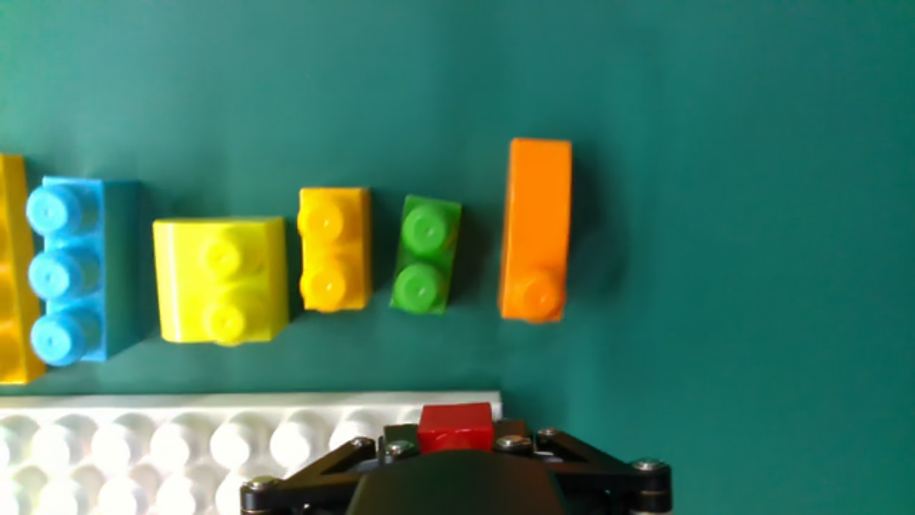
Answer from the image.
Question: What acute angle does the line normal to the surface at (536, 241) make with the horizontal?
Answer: roughly 79 degrees

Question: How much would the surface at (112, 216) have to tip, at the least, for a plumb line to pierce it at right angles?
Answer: roughly 87 degrees

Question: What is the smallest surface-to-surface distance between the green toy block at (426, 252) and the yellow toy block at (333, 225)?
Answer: roughly 12 millimetres

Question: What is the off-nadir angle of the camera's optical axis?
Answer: roughly 8 degrees

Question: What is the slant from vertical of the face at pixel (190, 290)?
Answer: roughly 81 degrees

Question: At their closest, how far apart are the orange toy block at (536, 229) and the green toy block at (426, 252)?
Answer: roughly 24 millimetres

